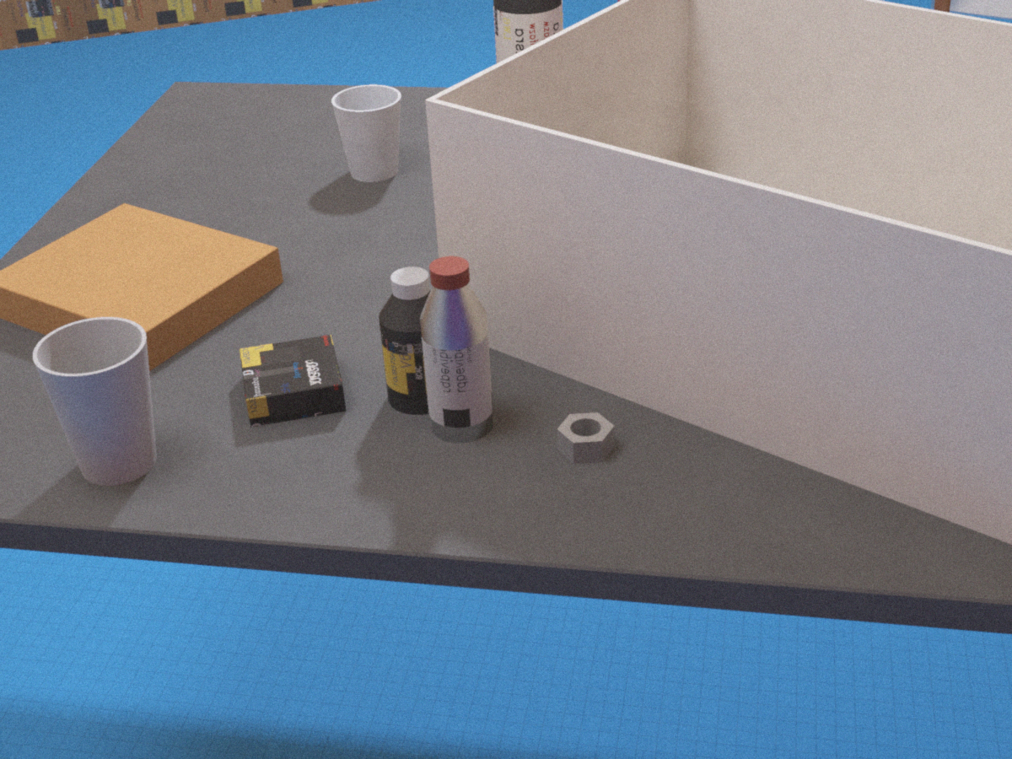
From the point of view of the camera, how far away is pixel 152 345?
1226mm

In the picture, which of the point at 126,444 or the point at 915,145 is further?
the point at 915,145

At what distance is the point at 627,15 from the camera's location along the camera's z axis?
1.333 m

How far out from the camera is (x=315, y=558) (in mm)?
1030

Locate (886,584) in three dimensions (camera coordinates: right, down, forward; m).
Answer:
(0.259, 0.140, 0.958)

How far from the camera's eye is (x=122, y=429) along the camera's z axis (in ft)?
3.502

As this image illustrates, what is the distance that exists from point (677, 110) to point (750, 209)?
49.6cm

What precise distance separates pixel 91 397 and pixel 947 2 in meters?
1.952

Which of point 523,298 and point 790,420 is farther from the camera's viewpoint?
point 523,298

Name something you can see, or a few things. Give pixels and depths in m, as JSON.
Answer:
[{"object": "bottle", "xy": [456, 355], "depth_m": 1.075}, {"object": "box", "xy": [140, 278], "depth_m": 1.296}]

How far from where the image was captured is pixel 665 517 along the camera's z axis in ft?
3.380

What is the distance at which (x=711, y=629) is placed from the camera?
1972mm

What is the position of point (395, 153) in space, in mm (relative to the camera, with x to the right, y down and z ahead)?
(-120, -246, 1531)

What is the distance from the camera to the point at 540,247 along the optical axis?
1141 mm

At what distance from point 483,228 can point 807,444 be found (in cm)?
32.1

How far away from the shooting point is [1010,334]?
910mm

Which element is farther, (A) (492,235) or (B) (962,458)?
(A) (492,235)

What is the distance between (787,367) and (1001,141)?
0.396 metres
